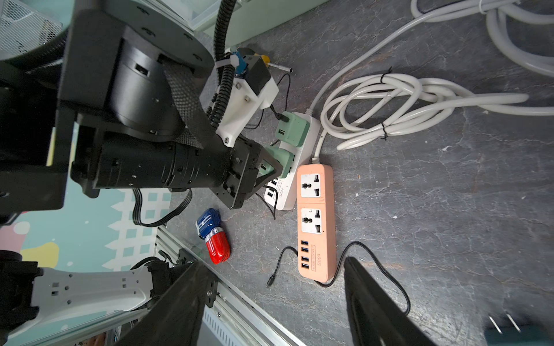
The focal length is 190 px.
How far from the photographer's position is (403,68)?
0.261 metres

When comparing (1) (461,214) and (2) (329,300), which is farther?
(2) (329,300)

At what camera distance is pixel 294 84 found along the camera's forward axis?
1.252 feet

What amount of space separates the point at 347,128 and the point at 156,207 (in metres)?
0.743

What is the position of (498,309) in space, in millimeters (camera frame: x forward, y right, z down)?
(188, 219, 129)

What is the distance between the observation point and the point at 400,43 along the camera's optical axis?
26.6 centimetres

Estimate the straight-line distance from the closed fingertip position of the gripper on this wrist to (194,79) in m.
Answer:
0.119

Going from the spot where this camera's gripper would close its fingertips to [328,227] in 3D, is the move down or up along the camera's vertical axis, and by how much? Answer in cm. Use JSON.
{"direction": "down", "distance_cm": 3.1}

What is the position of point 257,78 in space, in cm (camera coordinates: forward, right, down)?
(21.3, -1.7, -9.1)

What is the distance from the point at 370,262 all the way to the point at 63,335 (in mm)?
876

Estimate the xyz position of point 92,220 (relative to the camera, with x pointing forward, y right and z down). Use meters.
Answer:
(0.605, -0.564, 0.155)

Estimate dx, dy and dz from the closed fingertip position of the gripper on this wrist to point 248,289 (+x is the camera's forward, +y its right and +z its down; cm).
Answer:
(30.9, -5.2, 18.6)

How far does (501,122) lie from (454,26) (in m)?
0.120

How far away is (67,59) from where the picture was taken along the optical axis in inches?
4.01

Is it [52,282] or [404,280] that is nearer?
[404,280]

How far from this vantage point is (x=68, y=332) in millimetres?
578

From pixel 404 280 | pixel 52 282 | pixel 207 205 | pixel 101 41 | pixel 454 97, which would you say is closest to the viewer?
pixel 101 41

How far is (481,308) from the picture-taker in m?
0.194

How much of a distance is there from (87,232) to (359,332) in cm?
81.2

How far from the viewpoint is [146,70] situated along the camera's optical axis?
0.377 ft

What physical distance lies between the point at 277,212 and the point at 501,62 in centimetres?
34.2

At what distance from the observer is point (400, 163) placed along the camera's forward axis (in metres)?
0.252

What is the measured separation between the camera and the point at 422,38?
0.821 feet

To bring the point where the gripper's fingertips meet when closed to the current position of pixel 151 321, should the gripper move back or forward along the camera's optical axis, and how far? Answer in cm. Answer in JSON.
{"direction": "back", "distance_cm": 3.7}

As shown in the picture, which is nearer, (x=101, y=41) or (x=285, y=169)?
(x=101, y=41)

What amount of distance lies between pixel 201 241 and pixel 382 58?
1.833 feet

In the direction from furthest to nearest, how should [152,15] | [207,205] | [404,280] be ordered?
[207,205] > [404,280] > [152,15]
